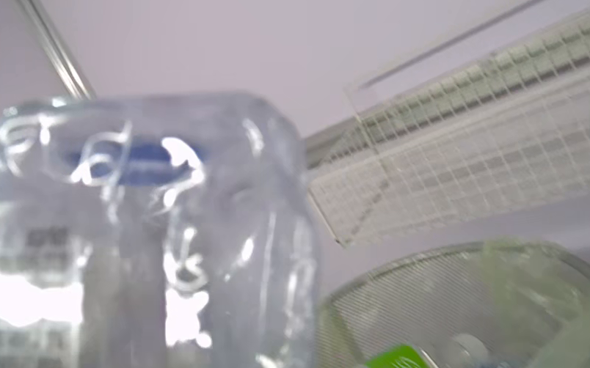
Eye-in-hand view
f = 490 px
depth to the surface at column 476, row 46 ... 0.62 m.
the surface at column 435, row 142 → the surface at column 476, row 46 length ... 0.10 m.
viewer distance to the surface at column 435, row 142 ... 0.64 m.
